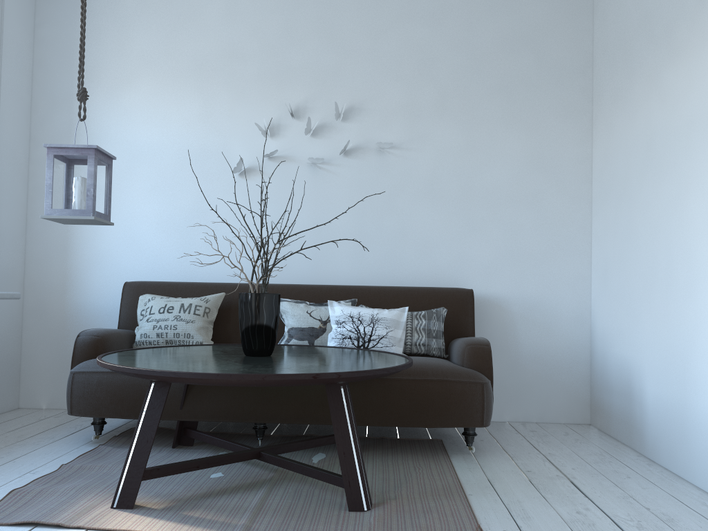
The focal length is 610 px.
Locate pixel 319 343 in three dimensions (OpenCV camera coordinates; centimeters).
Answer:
(-19, 37, 341)

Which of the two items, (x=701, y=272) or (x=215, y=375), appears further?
(x=701, y=272)

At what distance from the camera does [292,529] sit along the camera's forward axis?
6.50 feet

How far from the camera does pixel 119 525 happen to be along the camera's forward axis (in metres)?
1.99

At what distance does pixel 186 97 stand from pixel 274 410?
87.7 inches

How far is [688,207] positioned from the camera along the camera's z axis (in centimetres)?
269

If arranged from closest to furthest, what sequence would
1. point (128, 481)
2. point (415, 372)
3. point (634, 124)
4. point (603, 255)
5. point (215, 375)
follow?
point (215, 375), point (128, 481), point (415, 372), point (634, 124), point (603, 255)

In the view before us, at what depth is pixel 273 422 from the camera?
9.63 feet

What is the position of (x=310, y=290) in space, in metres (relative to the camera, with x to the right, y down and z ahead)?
(-0.27, 0.08, 3.70)

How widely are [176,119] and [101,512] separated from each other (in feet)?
8.73

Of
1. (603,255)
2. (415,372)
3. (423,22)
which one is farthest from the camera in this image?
(423,22)

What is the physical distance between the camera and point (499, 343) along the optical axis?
3.88m

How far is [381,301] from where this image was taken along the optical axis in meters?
3.66

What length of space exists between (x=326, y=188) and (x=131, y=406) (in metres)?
1.80

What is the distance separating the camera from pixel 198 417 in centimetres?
295

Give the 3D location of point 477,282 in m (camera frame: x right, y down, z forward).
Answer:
(0.78, 0.04, 3.90)

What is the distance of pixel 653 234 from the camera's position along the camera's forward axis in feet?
9.92

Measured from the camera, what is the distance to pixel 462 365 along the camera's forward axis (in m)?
3.11

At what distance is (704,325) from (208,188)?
290 centimetres

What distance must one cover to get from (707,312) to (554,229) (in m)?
1.46

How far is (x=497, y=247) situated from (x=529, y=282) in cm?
30

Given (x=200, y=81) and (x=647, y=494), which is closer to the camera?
(x=647, y=494)

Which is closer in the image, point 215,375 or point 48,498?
point 215,375
